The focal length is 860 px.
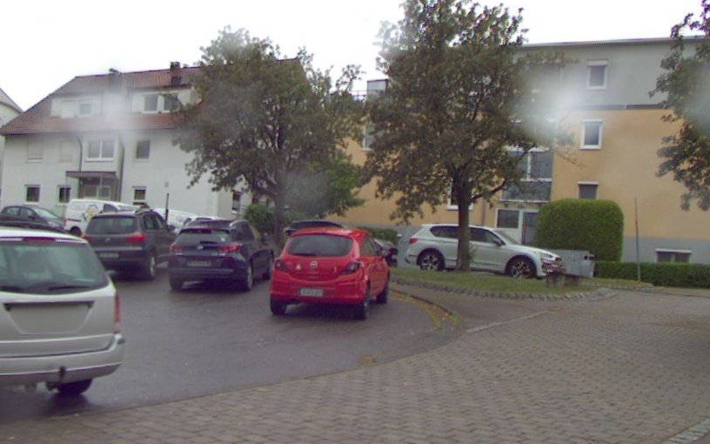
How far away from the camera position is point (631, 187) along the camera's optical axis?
4036 cm

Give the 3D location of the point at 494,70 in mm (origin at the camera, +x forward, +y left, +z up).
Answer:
(22534, -3361, 3603)

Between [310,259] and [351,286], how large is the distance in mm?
822

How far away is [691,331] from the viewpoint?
1500 centimetres

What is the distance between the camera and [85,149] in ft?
171

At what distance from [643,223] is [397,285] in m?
23.4

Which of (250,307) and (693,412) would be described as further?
(250,307)

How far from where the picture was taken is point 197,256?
1777 centimetres

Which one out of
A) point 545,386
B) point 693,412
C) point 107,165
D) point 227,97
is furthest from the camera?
point 107,165

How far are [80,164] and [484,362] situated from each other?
4622 centimetres

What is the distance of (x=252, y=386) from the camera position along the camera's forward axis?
8.14 meters

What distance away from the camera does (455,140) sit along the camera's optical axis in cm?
2195

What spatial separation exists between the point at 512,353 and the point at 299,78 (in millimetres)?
18210

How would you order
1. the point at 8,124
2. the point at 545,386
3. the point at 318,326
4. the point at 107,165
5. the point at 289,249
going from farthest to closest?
the point at 8,124 → the point at 107,165 → the point at 289,249 → the point at 318,326 → the point at 545,386

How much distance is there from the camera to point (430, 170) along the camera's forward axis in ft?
79.9

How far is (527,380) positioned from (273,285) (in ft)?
20.2

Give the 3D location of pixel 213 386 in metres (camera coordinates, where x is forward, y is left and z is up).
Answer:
(8.07, 1.35, -1.50)

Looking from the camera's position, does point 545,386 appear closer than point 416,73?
Yes

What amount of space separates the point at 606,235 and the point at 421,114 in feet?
51.8

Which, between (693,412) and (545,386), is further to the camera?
(545,386)

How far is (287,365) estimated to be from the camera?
9850 millimetres

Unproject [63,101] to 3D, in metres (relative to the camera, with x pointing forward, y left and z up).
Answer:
(54.98, 19.13, 7.71)

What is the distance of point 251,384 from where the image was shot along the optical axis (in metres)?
8.23
